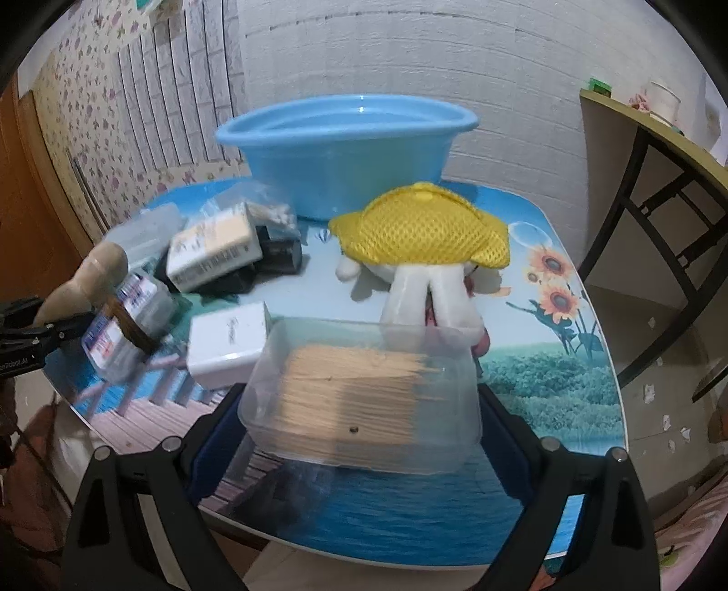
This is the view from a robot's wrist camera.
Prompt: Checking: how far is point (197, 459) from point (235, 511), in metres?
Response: 0.061 metres or so.

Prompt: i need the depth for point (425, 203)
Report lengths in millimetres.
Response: The camera is 145 millimetres from point (425, 203).

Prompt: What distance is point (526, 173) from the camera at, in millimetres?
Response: The camera is 608 millimetres from point (526, 173).

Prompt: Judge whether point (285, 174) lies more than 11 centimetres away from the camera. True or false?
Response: true

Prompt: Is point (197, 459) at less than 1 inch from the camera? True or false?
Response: false

